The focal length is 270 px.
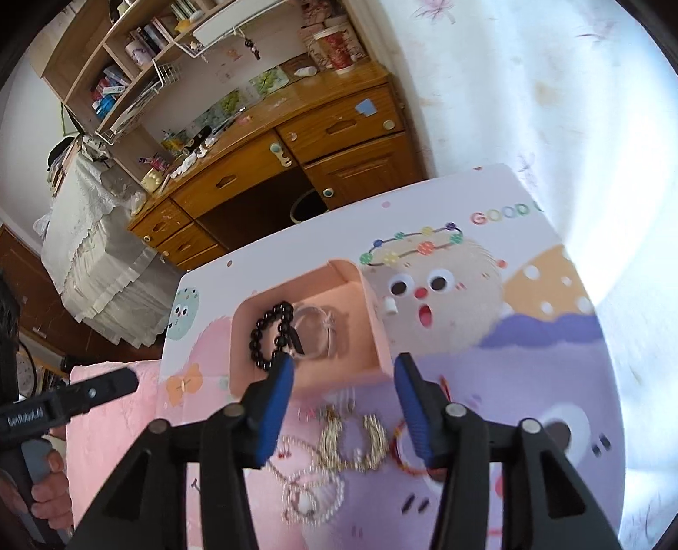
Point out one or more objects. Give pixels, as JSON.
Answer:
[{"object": "white lace-edged cloth", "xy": [90, 251]}]

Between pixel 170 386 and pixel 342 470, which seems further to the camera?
pixel 170 386

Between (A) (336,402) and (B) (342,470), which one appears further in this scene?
(A) (336,402)

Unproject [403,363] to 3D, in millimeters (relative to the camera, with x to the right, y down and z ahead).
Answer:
(25, 35, 97)

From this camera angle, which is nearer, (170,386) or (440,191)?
(440,191)

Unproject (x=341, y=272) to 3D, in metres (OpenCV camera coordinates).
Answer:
(0.003, -0.002, 0.303)

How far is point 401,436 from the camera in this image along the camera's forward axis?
20.7 cm

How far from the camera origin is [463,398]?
203 millimetres

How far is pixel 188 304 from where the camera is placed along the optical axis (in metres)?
0.46

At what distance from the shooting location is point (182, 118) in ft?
3.29

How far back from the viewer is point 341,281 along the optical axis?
31.7cm

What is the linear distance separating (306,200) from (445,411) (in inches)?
49.05

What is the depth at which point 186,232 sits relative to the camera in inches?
38.37

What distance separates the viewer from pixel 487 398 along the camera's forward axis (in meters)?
0.19

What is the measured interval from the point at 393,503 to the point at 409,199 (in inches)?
14.54

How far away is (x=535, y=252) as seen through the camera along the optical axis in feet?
0.78

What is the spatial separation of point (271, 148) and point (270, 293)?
1.873 feet

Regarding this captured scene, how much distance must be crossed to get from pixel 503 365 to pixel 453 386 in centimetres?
5.2
